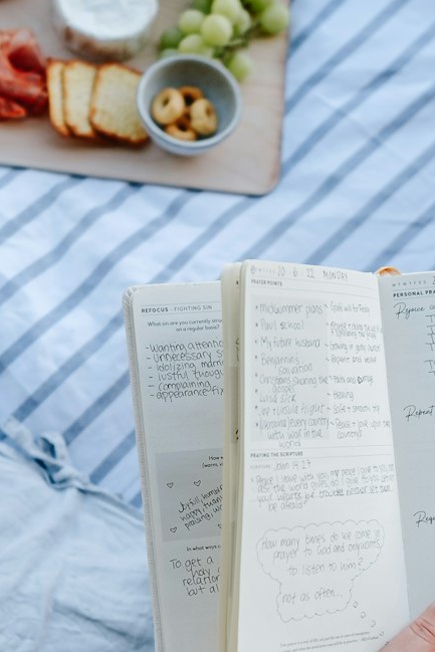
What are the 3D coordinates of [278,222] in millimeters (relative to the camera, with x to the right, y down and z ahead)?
(63, -106, 1228)

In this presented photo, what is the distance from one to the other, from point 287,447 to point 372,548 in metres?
0.10

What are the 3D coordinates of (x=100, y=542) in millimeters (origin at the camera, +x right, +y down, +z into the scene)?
(-98, 183, 1064)

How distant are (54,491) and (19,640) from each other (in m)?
0.15

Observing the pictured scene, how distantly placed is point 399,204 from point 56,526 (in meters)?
0.48

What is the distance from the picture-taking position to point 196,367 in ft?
2.62

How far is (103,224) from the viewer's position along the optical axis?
120 centimetres

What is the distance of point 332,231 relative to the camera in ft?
4.03

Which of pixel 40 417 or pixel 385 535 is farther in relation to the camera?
pixel 40 417

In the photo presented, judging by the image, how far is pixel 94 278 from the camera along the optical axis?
118cm

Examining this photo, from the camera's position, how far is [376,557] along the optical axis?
76cm

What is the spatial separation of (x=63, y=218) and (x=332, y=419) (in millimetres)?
537

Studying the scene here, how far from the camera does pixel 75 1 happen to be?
1.20m

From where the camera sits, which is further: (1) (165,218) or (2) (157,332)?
(1) (165,218)

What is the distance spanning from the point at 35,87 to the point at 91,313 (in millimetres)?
234

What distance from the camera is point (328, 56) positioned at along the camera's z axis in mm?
1289

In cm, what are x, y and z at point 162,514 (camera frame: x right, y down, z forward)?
(-3, 12, 80)

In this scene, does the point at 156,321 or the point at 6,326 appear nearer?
the point at 156,321

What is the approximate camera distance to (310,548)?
73 cm

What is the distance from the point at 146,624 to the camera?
3.28ft

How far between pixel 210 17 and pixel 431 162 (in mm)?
281
